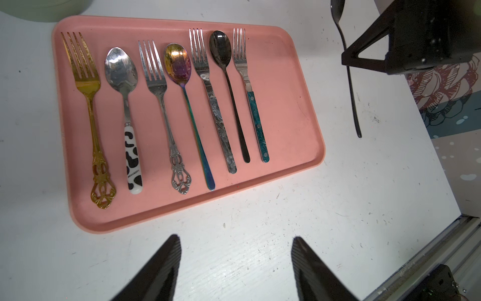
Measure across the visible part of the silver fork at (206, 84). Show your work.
Real size ≈ 23.2 cm
Edges: (192, 28), (228, 170)
Size in the image = √((228 - 192)² + (170 - 28)²) = 146 px
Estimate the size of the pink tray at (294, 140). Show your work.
Real size ≈ 39.1 cm
Edges: (61, 127), (311, 101)
Size in the image = √((311 - 61)² + (127 - 101)²) = 251 px
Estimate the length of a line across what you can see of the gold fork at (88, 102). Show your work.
Real size ≈ 20.6 cm
Edges: (76, 36), (107, 206)
Size in the image = √((107 - 76)² + (206 - 36)²) = 173 px
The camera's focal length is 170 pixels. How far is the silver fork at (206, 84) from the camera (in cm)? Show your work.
Depth = focal length × real size / size in the image = 170 × 23.2 / 146 = 27.0 cm
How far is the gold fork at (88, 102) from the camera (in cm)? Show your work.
Depth = focal length × real size / size in the image = 170 × 20.6 / 173 = 20.2 cm
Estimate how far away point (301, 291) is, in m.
0.082
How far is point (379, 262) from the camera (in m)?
0.322
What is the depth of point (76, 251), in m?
0.189
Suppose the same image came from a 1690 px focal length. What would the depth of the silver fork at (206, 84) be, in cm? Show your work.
Depth = focal length × real size / size in the image = 1690 × 23.2 / 146 = 268.5 cm
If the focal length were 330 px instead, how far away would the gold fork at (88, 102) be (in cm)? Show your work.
Depth = focal length × real size / size in the image = 330 × 20.6 / 173 = 39.3 cm
